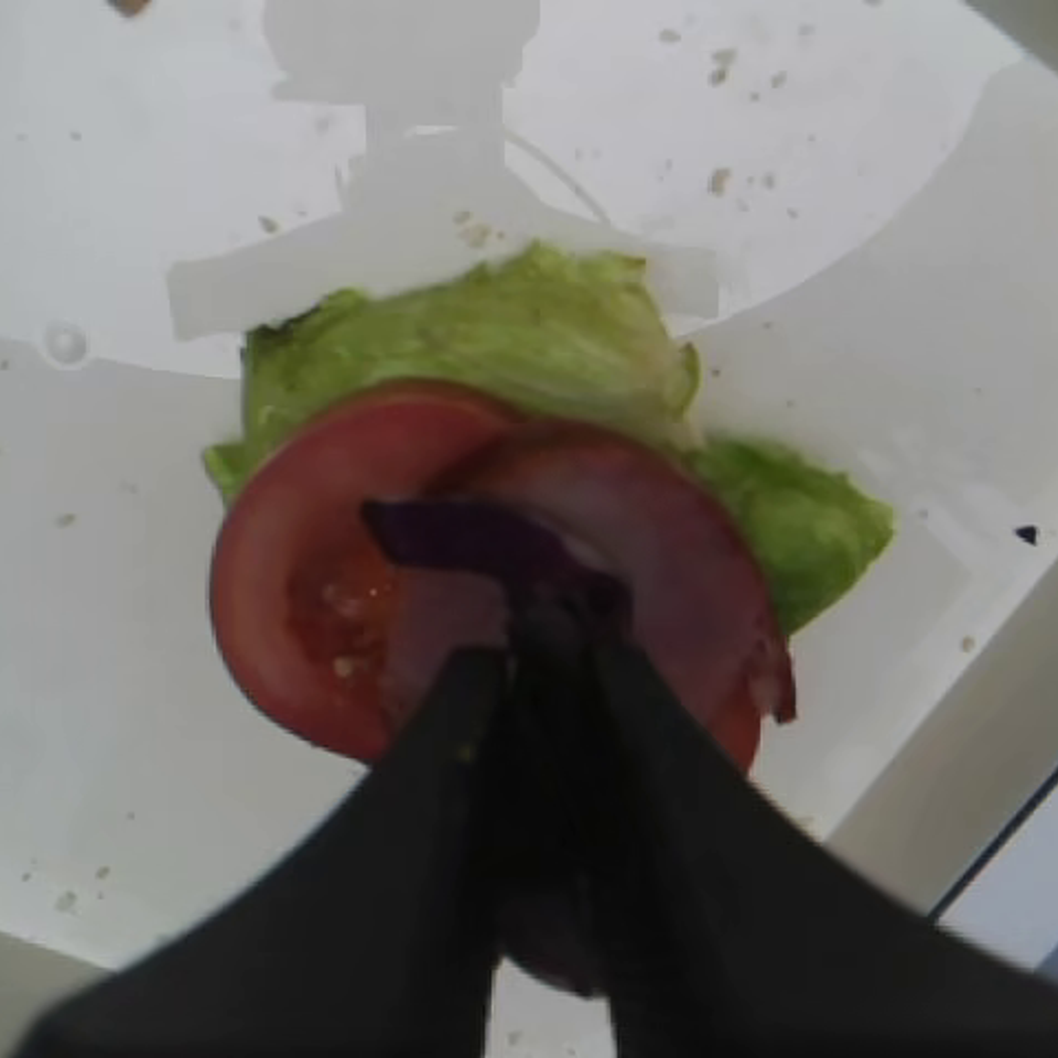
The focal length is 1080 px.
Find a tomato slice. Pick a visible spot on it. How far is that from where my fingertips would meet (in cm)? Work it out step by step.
Where the fingertips would meet: pixel (551, 726), depth ≈ 12.1 cm
Tomato slice: pixel (303, 583), depth ≈ 16.0 cm
Ahead = object depth - fingertip depth = 16.0 - 12.1 = 3.9 cm
Right of the fingertips ≈ -3.6 cm
Down from the fingertips ≈ -1.2 cm
Straight-line distance = √(ahead² + right² + down²) = √(3.9² + (-3.6)² + (-1.2)²) = 5.4 cm
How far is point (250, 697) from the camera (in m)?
0.17
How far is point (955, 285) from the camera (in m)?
0.18
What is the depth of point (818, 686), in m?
0.21
